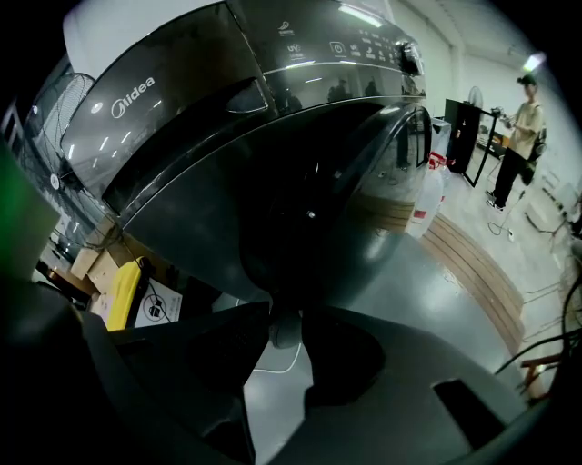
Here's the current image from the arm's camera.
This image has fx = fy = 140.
The 3D distance between the surface at column 386, row 307 and the surface at column 227, row 143 comes to 77.6 cm.
The camera is separated from the surface at column 275, row 123 by 9.9 cm.
The camera's distance to the surface at column 230, row 148 comes out to 10.0 cm.
In this photo, of the surface at column 386, row 307 and the surface at column 224, row 308, the one closer to the camera is the surface at column 386, row 307.
The camera depth at the surface at column 203, row 157 is 9.6 cm.
The surface at column 163, row 291 sits 49.2 cm from the camera.
The distance between the lens and the surface at column 227, row 143 is 9.7 cm.
